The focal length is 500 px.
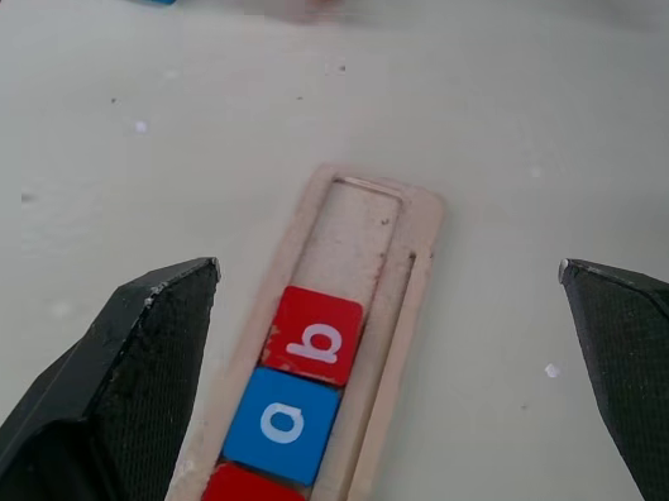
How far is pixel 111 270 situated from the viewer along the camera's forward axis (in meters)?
0.20

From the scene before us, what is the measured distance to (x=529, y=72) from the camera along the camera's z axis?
0.26 metres

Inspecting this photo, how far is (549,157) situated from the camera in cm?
22.9

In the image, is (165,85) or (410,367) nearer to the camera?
(410,367)

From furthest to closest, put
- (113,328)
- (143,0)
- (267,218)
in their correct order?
(143,0), (267,218), (113,328)

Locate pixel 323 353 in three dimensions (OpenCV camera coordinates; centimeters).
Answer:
(-0.4, 3.6, 17.6)

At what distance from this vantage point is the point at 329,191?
0.21 m

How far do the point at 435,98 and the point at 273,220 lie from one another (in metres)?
0.10

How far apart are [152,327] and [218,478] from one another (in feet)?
0.34

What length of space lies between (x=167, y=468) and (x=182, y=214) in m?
0.14

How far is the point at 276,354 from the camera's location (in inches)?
6.91

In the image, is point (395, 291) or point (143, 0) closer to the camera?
point (395, 291)

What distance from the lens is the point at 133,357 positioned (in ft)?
0.22

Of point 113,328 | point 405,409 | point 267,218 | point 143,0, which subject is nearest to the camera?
point 113,328

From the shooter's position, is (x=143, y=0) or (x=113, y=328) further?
(x=143, y=0)

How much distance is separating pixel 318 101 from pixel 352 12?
68 millimetres

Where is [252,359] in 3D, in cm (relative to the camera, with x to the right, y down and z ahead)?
(-2.9, 3.9, 17.8)

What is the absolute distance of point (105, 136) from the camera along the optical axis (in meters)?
0.22

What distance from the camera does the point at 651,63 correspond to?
0.883ft

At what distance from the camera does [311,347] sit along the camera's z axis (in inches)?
6.98

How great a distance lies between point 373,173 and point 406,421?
0.343 feet

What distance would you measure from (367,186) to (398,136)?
33mm

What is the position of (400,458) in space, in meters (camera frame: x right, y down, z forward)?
(0.022, 0.069, 0.165)
